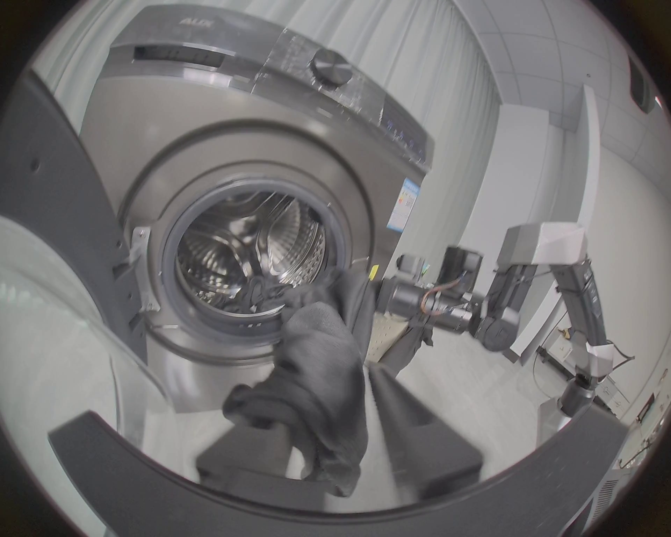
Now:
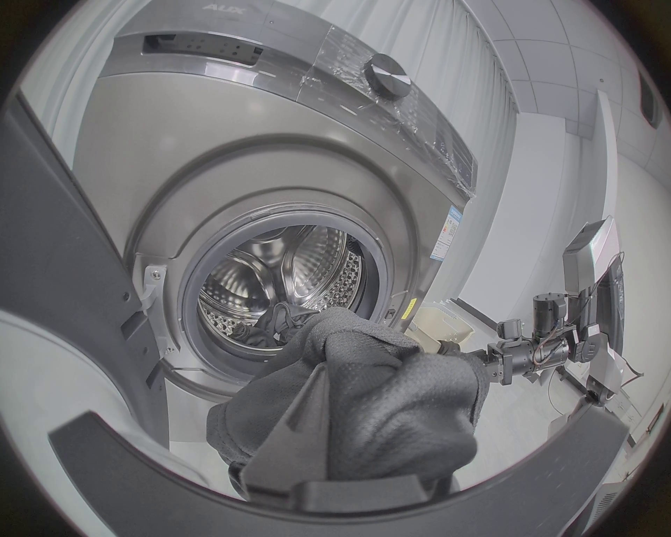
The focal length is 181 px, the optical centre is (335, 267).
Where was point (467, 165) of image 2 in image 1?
[420, 141]
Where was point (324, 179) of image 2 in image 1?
[278, 153]
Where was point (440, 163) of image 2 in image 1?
[387, 139]
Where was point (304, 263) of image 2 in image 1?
[281, 243]
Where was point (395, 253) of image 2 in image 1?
[350, 220]
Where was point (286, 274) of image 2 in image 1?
[262, 251]
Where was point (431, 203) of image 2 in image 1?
[382, 175]
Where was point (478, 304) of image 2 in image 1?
hidden
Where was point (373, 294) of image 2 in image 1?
[334, 259]
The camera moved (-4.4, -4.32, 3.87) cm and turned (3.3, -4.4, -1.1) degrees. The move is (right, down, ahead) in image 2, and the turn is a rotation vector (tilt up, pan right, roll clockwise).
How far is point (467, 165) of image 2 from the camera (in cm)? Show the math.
In image 1: (420, 141)
Lens distortion: too large to triangulate
Depth by eye ≈ 27.0 cm
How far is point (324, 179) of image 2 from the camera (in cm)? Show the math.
In image 1: (278, 153)
Lens distortion: too large to triangulate
Depth by eye ≈ 18.6 cm
